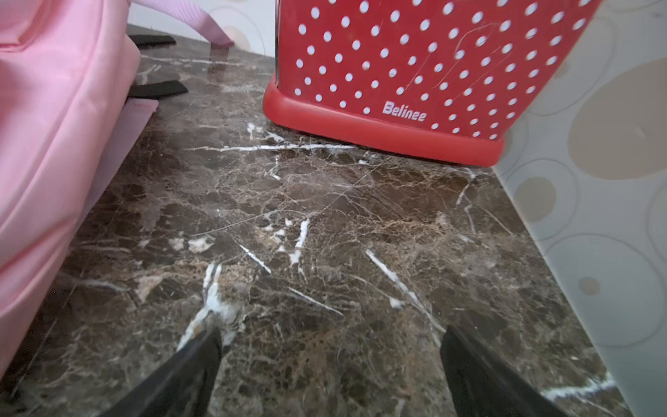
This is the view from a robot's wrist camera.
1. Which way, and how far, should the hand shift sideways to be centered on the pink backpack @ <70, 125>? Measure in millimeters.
left: 141 mm
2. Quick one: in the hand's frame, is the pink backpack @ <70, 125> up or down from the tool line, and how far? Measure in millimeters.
up: 69 mm
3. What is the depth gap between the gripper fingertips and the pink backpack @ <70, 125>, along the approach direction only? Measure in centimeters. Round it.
7 cm
